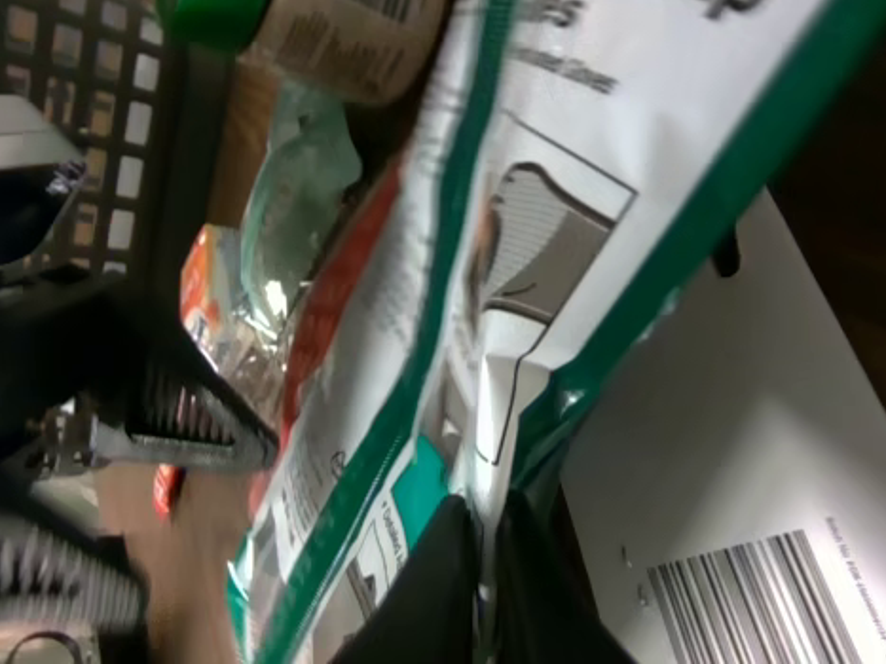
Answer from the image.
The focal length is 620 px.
> If this photo were flipped left-to-right, would the barcode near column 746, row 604 be to the right or left of the green lid?
left
> In 'from the camera, the barcode is on the ___ of the green lid', which option is incorrect, right or left?
left
